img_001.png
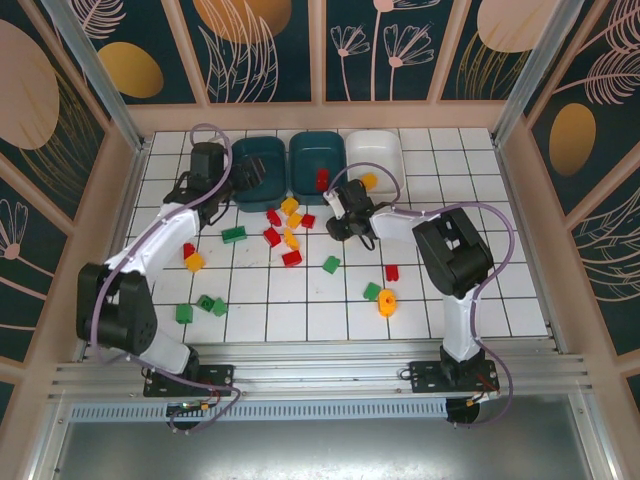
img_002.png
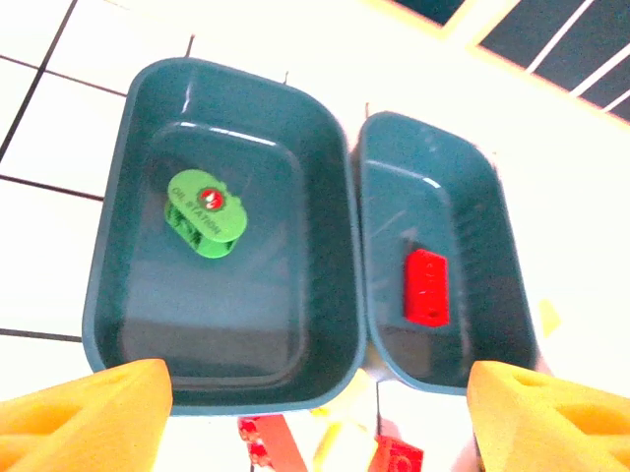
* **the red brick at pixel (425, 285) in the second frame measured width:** 4.0 cm
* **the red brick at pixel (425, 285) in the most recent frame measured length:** 6.9 cm
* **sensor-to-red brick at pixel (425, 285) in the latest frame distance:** 35.0 cm
